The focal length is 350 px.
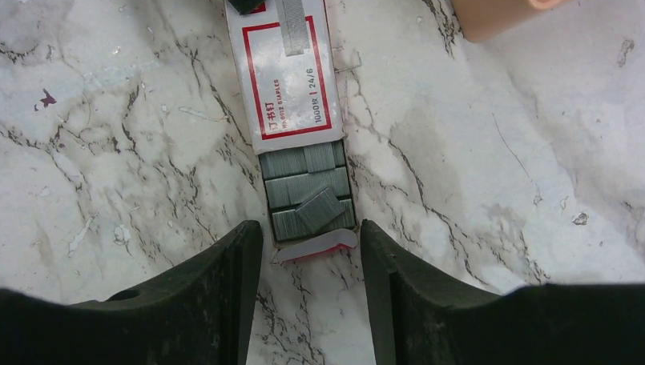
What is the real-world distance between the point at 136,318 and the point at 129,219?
0.113 m

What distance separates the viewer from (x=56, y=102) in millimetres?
139

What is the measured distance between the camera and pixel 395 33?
147mm

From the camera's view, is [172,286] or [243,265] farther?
[243,265]

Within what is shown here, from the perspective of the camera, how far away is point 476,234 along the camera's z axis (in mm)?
163

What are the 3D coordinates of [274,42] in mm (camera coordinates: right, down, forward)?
(-18, -52, 130)

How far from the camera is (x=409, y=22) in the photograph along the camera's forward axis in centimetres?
14.7

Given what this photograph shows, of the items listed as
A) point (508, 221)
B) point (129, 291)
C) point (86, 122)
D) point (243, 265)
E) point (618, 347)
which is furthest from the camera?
point (508, 221)

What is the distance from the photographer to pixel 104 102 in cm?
14.1

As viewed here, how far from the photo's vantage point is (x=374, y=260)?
107 millimetres

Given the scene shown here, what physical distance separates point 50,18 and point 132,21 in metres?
0.031

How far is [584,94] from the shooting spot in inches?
6.23

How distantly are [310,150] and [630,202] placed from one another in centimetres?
15.9

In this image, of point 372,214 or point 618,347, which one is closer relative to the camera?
point 618,347

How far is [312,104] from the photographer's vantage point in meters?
0.133

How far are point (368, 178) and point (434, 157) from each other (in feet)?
0.102

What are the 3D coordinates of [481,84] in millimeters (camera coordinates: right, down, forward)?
(70, -43, 153)

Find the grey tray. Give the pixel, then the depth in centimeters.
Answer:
[308, 198], 14.3 centimeters
